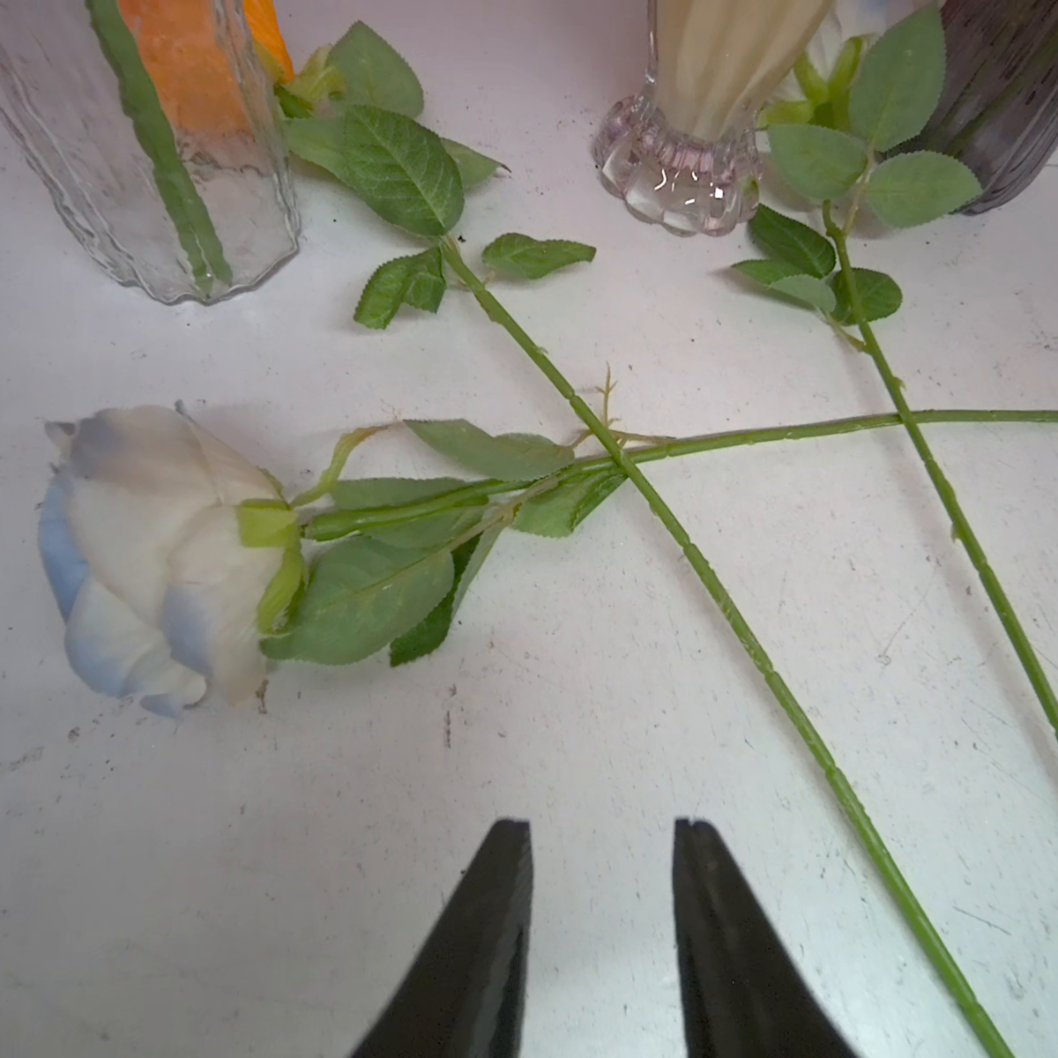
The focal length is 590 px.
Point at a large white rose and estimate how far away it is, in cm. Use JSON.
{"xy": [157, 578], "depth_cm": 13.4}
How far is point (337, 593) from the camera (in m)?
0.176
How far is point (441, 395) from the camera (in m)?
0.230
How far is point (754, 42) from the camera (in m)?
0.235
